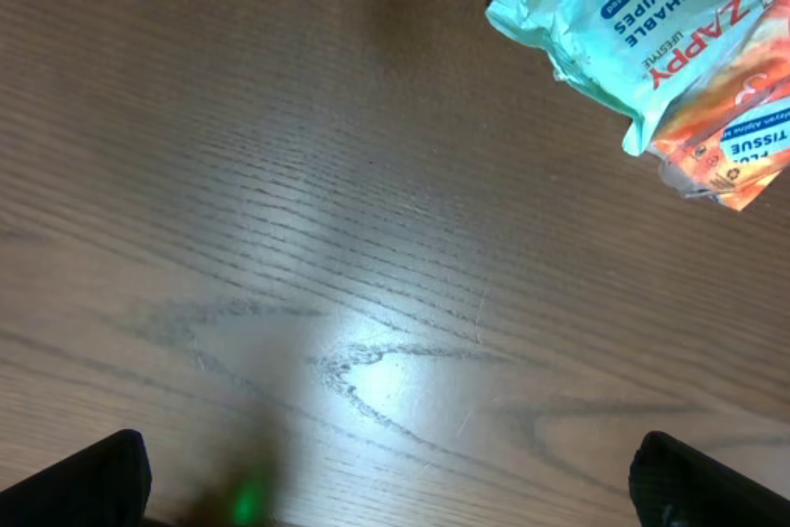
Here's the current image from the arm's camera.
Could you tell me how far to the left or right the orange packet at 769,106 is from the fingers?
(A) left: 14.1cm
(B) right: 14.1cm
B
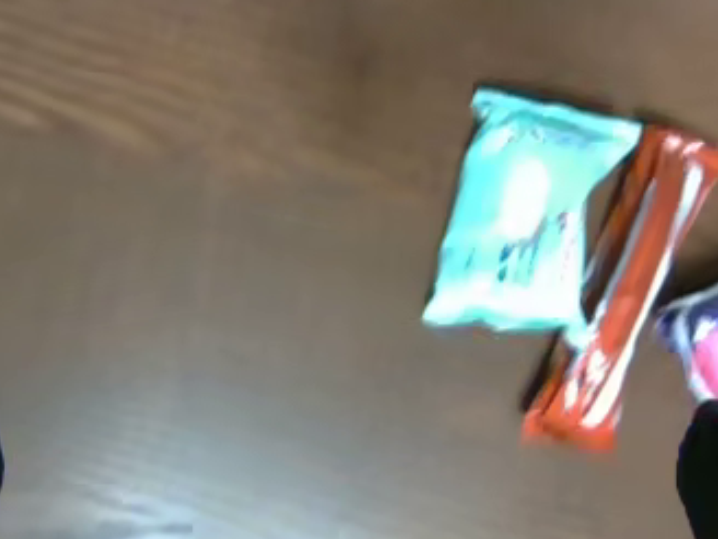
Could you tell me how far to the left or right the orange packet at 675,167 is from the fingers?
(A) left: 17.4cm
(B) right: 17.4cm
B
